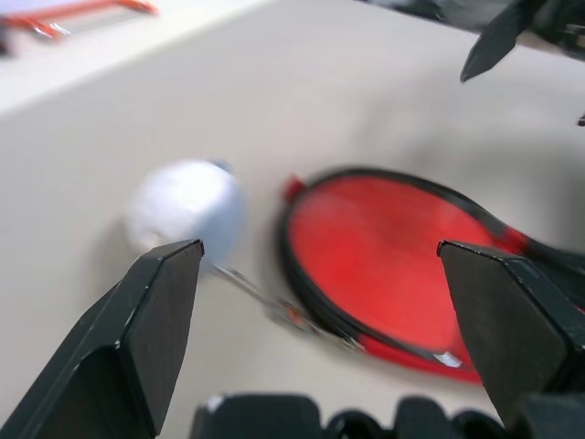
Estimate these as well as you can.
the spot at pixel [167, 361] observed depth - 7.4 cm
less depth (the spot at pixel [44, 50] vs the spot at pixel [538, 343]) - the spot at pixel [538, 343]
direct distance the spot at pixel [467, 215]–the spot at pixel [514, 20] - 13.6 cm
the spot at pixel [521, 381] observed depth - 6.9 cm
